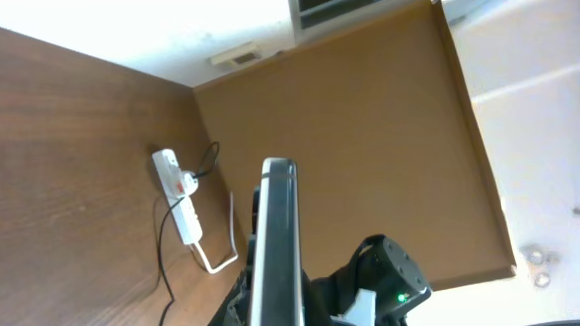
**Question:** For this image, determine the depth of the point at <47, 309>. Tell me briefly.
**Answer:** Somewhere near 336 mm.

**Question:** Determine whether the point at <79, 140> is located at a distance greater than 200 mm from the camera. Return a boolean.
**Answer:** True

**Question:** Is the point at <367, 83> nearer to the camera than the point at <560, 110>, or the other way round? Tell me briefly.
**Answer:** The point at <367, 83> sits closer.

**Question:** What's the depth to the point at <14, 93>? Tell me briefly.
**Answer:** 382 mm, roughly.

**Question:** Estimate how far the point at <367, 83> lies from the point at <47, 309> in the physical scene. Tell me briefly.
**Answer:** Best guess: 903 mm.

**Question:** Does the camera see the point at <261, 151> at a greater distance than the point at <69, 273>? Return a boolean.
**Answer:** True

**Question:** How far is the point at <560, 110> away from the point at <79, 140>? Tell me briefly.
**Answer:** About 2882 mm apart.

